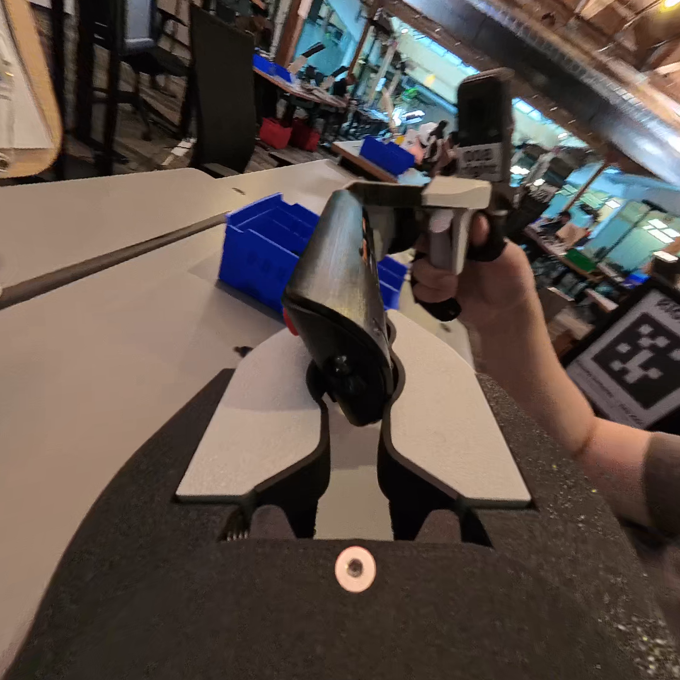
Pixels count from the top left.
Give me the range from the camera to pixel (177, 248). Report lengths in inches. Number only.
20.8
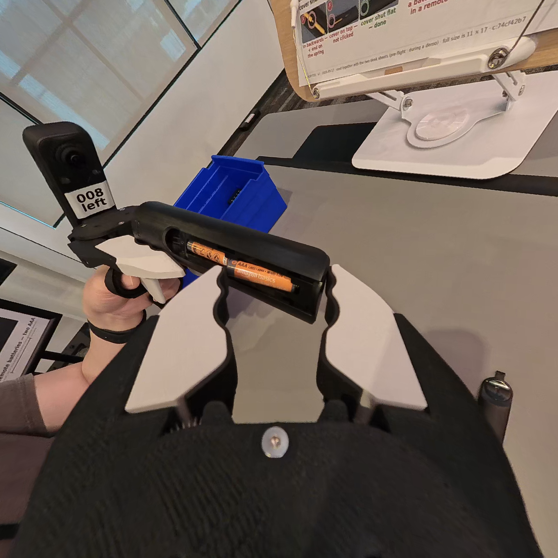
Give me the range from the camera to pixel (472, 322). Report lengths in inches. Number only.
8.9
